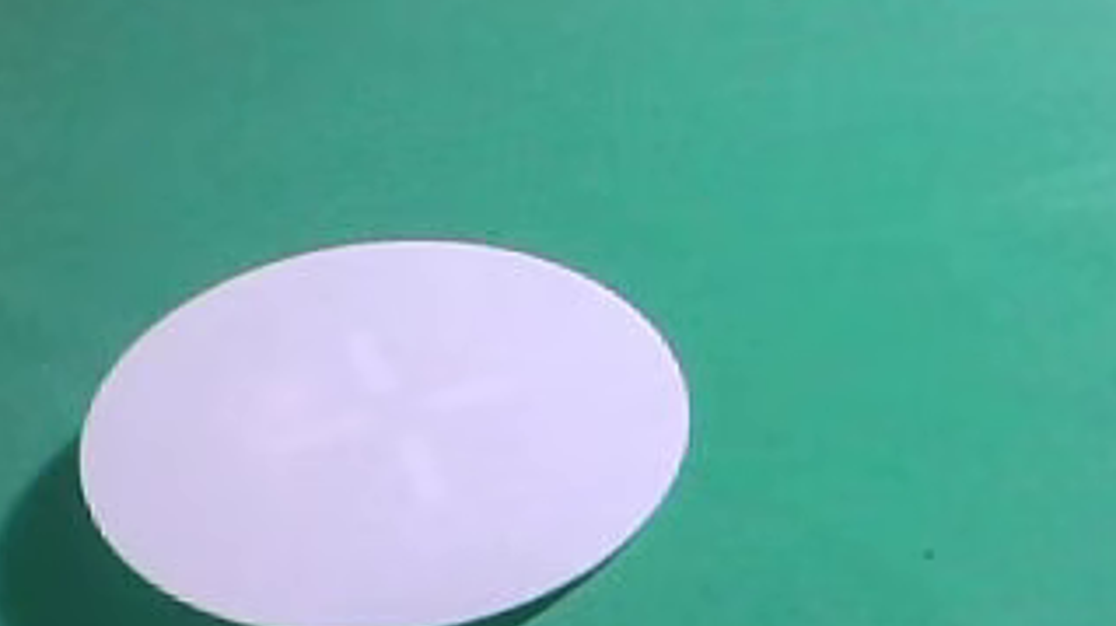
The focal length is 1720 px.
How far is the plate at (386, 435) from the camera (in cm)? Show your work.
Actual span ≈ 11.8 cm
Opposite edges: (82, 440), (687, 440)
Span in pixels = 687 − 82 = 605 px
Distance = focal length × actual span ÷ span in pixels = 1720 × 11.8 ÷ 605 = 33.5 cm
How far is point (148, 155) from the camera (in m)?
0.448
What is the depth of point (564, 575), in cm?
31.1
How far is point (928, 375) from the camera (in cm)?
34.9
